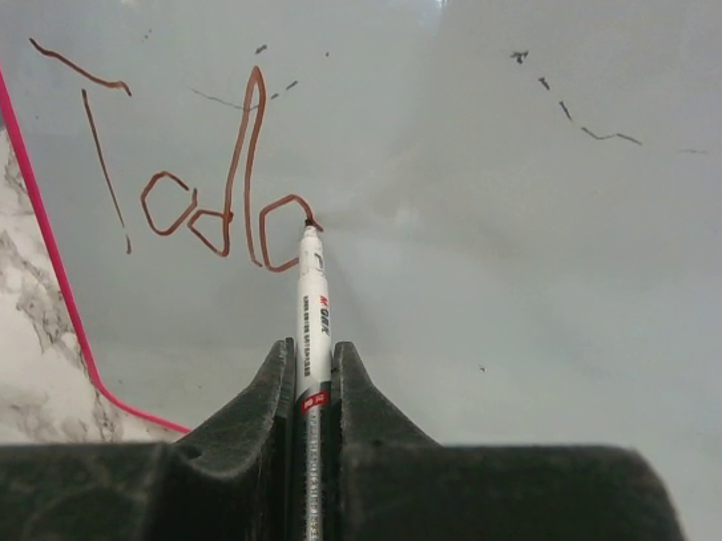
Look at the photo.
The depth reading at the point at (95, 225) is 0.225 m.
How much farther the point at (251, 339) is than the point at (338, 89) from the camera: 0.084 m.
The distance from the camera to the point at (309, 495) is 0.095 m.
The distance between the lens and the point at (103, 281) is 0.249 m.
